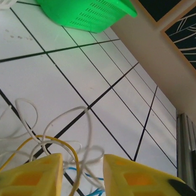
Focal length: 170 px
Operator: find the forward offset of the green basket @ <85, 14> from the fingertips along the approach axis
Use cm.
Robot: 26.6
